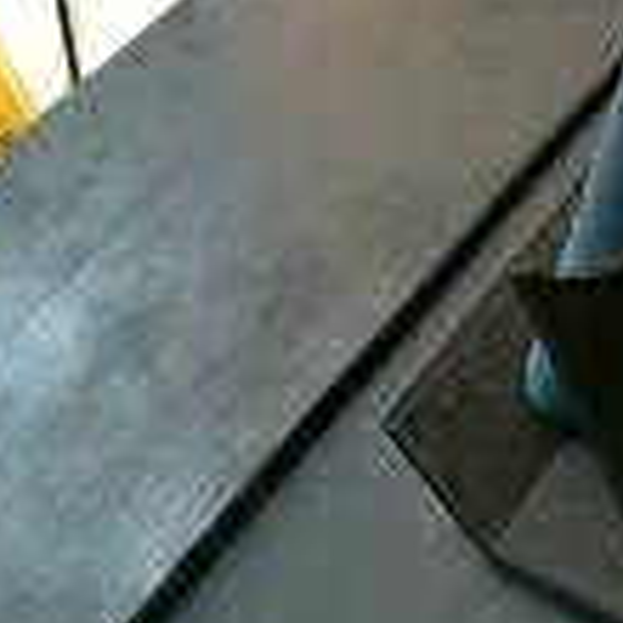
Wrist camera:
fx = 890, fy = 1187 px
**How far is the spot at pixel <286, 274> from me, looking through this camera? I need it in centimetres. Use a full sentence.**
The range from the camera to the spot at pixel <286, 274> is 40.4 cm.

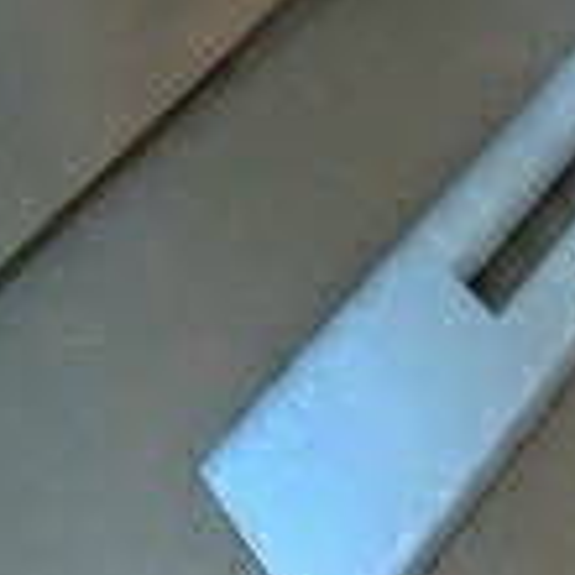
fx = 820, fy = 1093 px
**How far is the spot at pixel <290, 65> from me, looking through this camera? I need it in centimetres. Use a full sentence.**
The range from the camera to the spot at pixel <290, 65> is 28.1 cm.

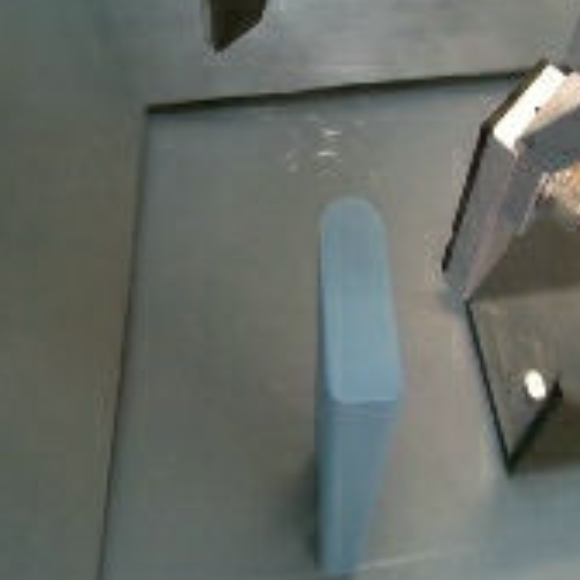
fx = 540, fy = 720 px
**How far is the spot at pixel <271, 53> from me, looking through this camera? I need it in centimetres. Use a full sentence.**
The range from the camera to the spot at pixel <271, 53> is 39.2 cm.

